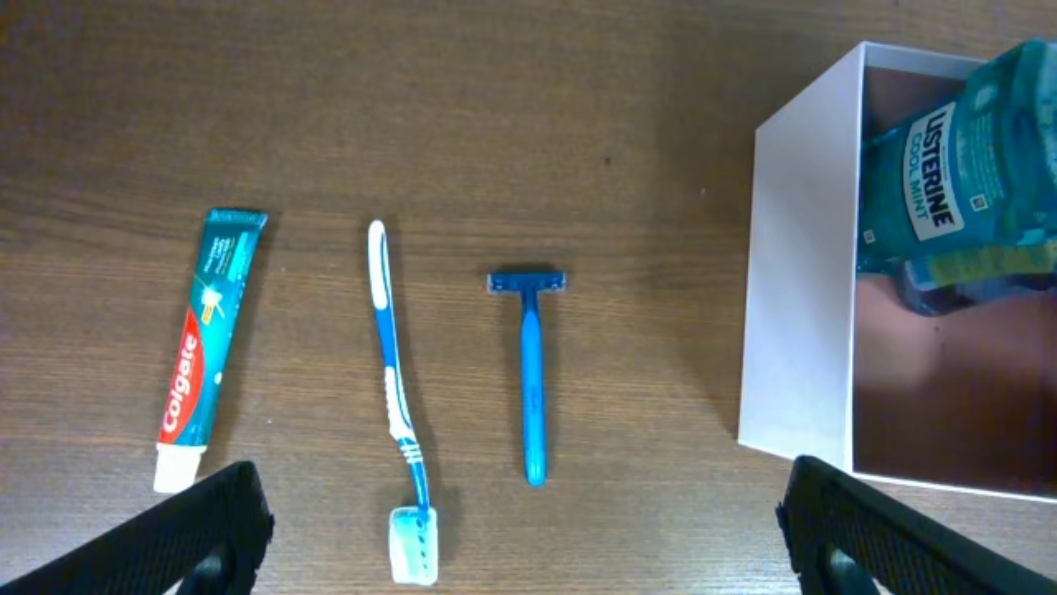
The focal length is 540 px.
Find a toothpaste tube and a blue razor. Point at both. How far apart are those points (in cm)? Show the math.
Toothpaste tube: at (233, 225), depth ~ 28.4 cm
Blue razor: at (526, 283), depth ~ 29.4 cm
Offset across the image ~ 15.9 cm
Depth offset = 29.4 - 28.4 = 1.0 cm
Distance = sqrt(offset across the image**2 + depth offset**2) = sqrt(15.9**2 + 1.0**2) = 15.9 cm
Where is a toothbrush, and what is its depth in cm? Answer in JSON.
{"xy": [413, 519], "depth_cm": 27.3}
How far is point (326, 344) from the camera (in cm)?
29.0
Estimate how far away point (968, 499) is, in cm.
31.2
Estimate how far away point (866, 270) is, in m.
0.298
